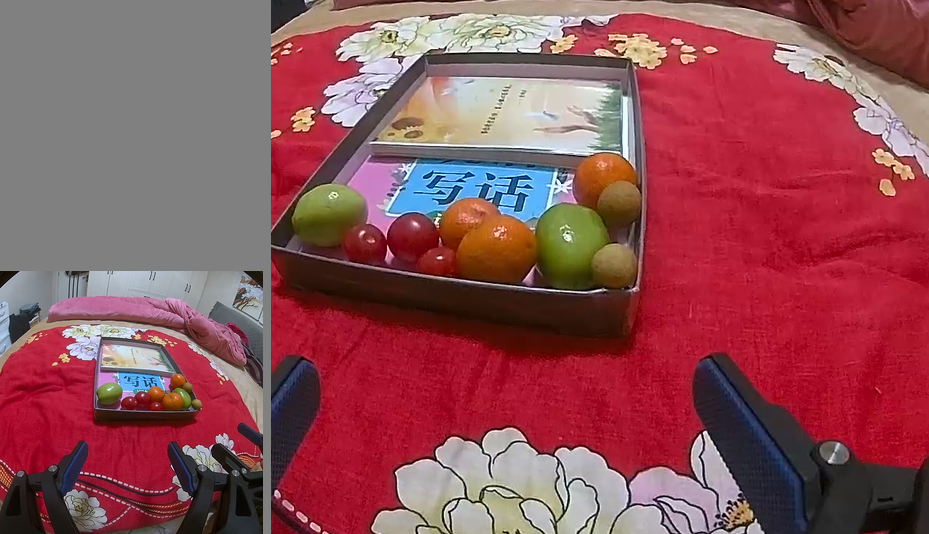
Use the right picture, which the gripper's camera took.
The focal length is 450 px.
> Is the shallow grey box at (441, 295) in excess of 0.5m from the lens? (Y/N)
N
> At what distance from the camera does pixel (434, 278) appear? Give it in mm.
215mm
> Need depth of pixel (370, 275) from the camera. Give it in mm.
218mm
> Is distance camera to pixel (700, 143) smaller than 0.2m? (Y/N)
N
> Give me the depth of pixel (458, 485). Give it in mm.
178mm
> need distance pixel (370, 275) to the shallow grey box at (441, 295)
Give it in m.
0.041m
